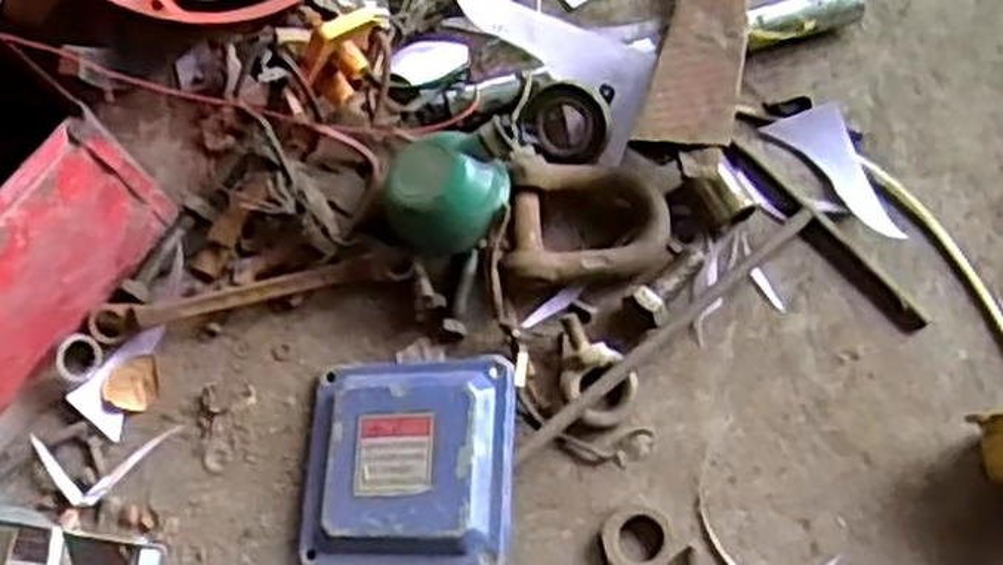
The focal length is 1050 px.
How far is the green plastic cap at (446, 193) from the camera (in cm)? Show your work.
Endpoints: (382, 193), (510, 193)
Physical size: about 6.9 cm
Apparent size = 510 - 382 = 128 px
Distance = focal length * physical size / apparent size = 1050 * 6.9 / 128 = 56.6 cm
